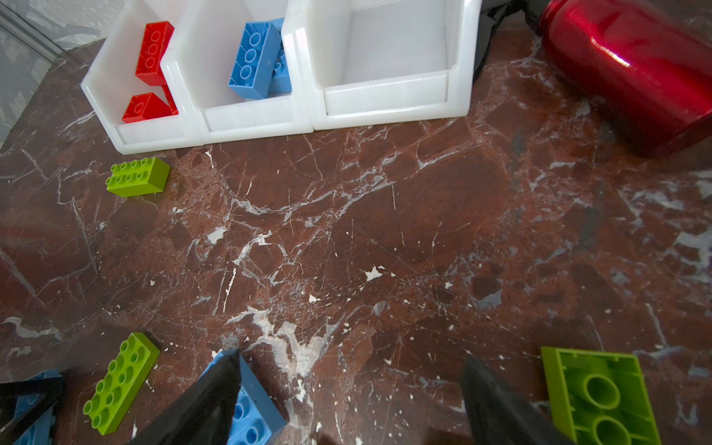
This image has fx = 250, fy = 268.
Suppose the photo is turned upside down. Does the blue lego at (258, 422) end up nearer the bottom than the stud-up blue brick at (256, 59)?
=> no
Looking at this photo, which side of the stud-up blue brick at (256, 59) holds the lime green brick at (117, 388), left or right?
=> left
In a re-render with exponential distance fog, which would show weaker contrast, the red bottle at (619, 48) or the stud-up blue brick at (256, 59)?
=> the stud-up blue brick
If the photo is revealed on screen with an upward wipe, which of the blue lego at (258, 422) or the stud-up blue brick at (256, 59) shows up first?
=> the blue lego
If the picture were mirrored vertically, on which side of the stud-up blue brick at (256, 59) would the lime green brick at (117, 388) show up, right or left?
=> left
If someone blew on the red bottle at (619, 48) from the side facing away from the middle of the photo, which way would it drift in the image, right or left?
=> left
